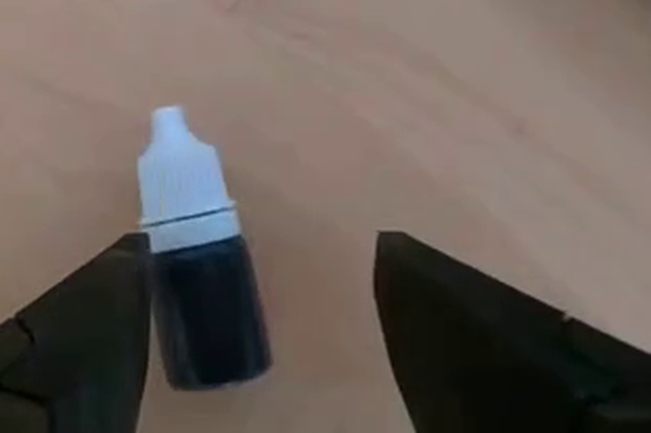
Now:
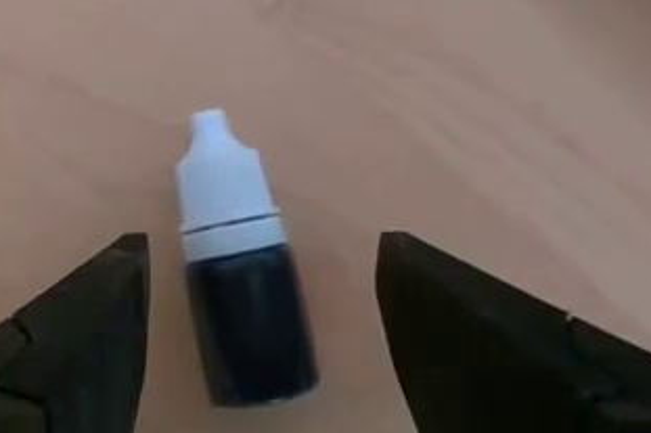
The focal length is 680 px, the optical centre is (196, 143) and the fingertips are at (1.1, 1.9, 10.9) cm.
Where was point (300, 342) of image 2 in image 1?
[254, 328]
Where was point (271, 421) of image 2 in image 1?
[226, 402]
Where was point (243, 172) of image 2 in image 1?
[201, 168]
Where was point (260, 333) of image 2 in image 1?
[216, 320]
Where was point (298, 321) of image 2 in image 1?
[252, 308]
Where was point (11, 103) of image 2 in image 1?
out of view
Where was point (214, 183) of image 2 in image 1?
[173, 178]
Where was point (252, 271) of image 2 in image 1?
[208, 263]
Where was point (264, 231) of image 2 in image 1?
[221, 224]
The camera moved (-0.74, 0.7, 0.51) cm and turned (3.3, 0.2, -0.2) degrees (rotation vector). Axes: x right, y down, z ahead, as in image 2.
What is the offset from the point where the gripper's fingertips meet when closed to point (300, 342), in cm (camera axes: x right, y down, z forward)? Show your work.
Same point in image 1: (254, 328)
Lens distortion: small
With the camera's turn undone = (254, 328) rotated by (-3.3, -0.2, 0.2) degrees = (252, 371)
Shift in x = 252 - 300 = -48 px
Pixels from centre = 252 - 196 = 56 px
Depth = (focal length × move right - pixels from centre × move ahead) / shift = (680 × (-0.74) - 56 × 0.51) / (-48) = (-503.2 - 28.56) / (-48) = -531.76 / (-48) = 11.1 cm
Right of the camera = (x - centre x) × depth / focal length = (300 - 196) × 11.1 / 680 = 1.7 cm
Down from the camera = (y - centre y) × depth / focal length = (342 - 143) × 11.1 / 680 = 3.2 cm
From the fingertips = (right, down, depth) - fingertips = (1.7, 3.2, 11.1) - (1.1, 1.9, 10.9) = (0.6, 1.3, 0.2) cm
If I closed now, would that point be between the fingertips? maybe
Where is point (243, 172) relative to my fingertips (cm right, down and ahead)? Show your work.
Same point in image 1: (201, 168)
Lens distortion: small
With the camera's turn undone = (201, 168) rotated by (-3.3, -0.2, 0.2) degrees = (198, 207)
Shift in x = 198 - 243 = -45 px
Pixels from centre = 198 - 196 = 2 px
Depth = (focal length × move right - pixels from centre × move ahead) / shift = (680 × (-0.74) - 2 × 0.51) / (-45) = (-503.2 - 1.02) / (-45) = -504.22 / (-45) = 11.2 cm
Right of the camera = (x - centre x) × depth / focal length = (243 - 196) × 11.2 / 680 = 0.8 cm
Down from the camera = (y - centre y) × depth / focal length = (172 - 143) × 11.2 / 680 = 0.5 cm
From the fingertips = (right, down, depth) - fingertips = (0.8, 0.5, 11.2) - (1.1, 1.9, 10.9) = (-0.3, -1.4, 0.3) cm
If I closed now, would that point be between the fingertips? maybe
